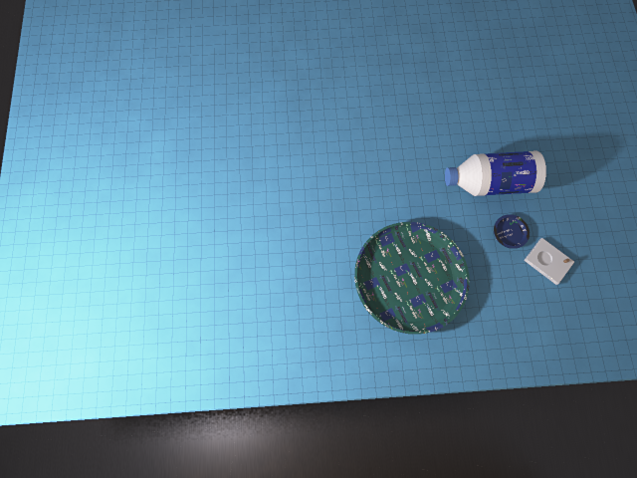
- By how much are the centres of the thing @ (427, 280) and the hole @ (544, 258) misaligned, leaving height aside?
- 0.22 metres
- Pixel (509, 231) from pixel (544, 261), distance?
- 0.07 metres
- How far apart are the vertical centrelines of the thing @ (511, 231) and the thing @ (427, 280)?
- 0.19 metres
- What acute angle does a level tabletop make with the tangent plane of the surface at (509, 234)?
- 0°
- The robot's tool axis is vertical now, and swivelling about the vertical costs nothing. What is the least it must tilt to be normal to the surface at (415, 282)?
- 0°
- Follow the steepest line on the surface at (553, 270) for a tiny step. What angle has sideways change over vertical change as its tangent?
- 89°
